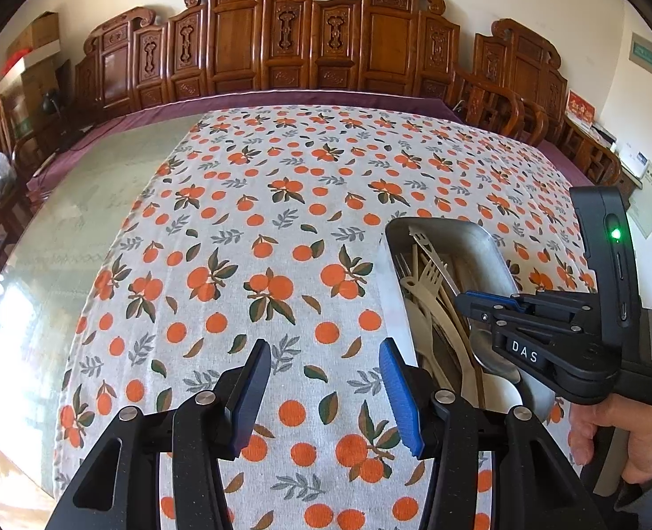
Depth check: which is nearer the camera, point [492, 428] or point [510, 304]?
point [492, 428]
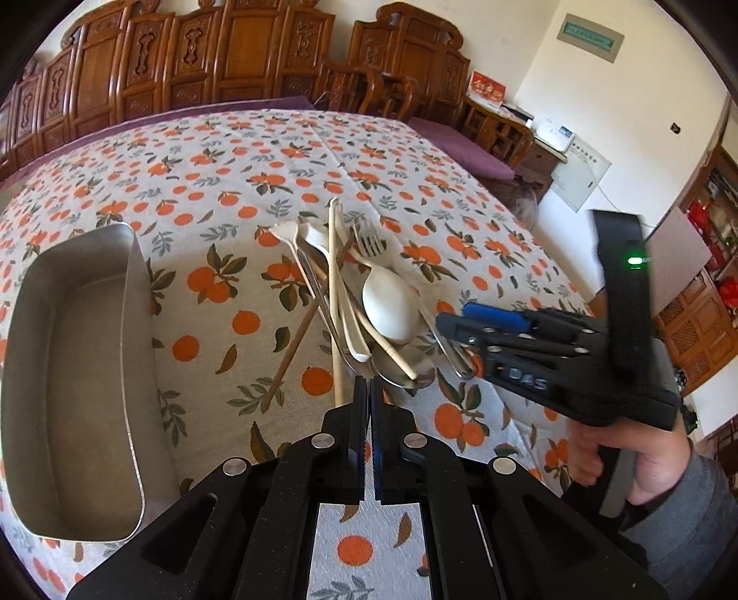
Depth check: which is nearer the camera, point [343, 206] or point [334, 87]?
point [343, 206]
